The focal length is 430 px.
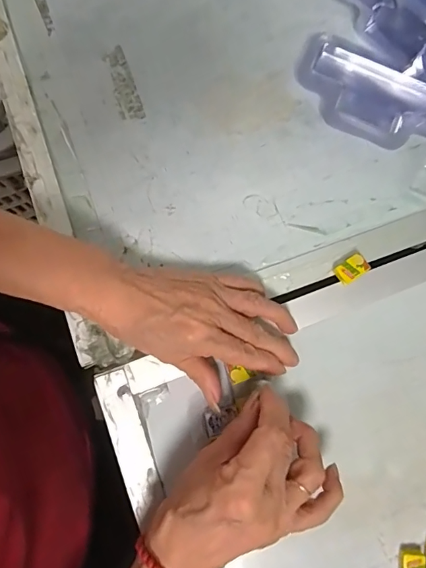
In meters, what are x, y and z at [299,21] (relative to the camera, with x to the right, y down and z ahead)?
(0.080, -0.243, 0.379)

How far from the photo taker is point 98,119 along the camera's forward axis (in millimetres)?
366

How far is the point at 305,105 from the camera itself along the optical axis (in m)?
0.37

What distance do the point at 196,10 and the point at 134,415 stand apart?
361 millimetres

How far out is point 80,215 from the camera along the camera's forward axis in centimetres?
36.0

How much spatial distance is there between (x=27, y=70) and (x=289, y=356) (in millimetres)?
336

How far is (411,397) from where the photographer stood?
345 millimetres

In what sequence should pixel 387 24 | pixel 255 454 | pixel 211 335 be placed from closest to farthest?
pixel 255 454 → pixel 211 335 → pixel 387 24

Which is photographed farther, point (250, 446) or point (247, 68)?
point (247, 68)

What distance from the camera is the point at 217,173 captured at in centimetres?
36.7

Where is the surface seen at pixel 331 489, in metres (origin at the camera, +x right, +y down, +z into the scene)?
(0.079, 0.135, 0.294)

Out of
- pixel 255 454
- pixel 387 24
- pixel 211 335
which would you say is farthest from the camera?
pixel 387 24

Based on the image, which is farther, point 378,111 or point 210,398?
point 378,111

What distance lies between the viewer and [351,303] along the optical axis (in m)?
0.35

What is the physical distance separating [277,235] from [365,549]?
0.25m

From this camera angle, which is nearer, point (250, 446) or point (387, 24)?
point (250, 446)

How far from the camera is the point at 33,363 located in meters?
0.36

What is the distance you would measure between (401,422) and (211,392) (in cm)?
15.2

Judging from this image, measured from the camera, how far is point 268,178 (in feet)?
1.20

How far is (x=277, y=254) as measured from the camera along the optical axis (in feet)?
1.16

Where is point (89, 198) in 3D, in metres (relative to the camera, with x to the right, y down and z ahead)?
(-0.104, -0.073, 0.361)

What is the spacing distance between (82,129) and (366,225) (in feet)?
0.85

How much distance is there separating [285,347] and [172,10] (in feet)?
1.06
